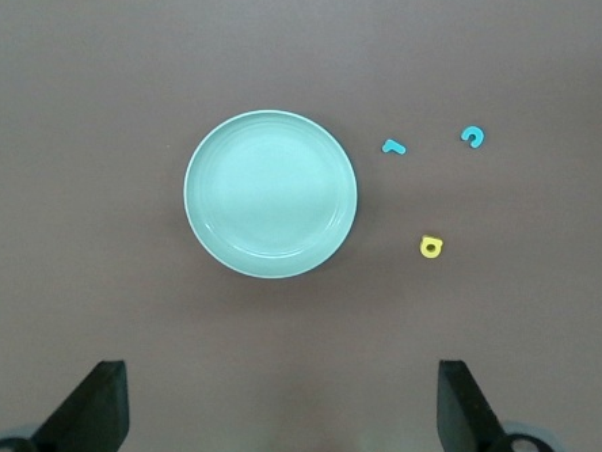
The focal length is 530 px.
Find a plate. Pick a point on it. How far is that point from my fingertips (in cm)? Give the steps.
Where the fingertips would meet: at (284, 371), depth ≈ 16.4 cm
Plate: at (269, 183), depth ≈ 62.1 cm
Ahead = object depth − fingertip depth = 62.1 − 16.4 = 45.7 cm
Right of the fingertips ≈ -4.7 cm
Down from the fingertips ≈ -4.9 cm
Total distance = √(ahead² + right² + down²) = √(45.7² + (-4.7)² + (-4.9)²) = 46.2 cm
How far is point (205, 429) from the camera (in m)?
0.69
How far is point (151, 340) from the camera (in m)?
0.66
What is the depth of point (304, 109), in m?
0.61
